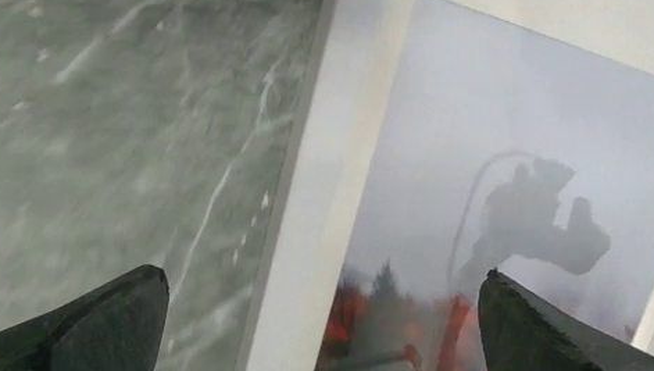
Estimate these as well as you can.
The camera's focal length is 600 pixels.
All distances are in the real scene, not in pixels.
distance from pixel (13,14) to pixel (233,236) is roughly 0.13 m
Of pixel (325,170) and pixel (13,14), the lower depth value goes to pixel (13,14).
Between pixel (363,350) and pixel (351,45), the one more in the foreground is pixel (351,45).
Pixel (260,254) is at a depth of 0.29 m.
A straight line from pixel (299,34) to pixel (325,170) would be 0.07 m long.
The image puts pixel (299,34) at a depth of 0.27 m.
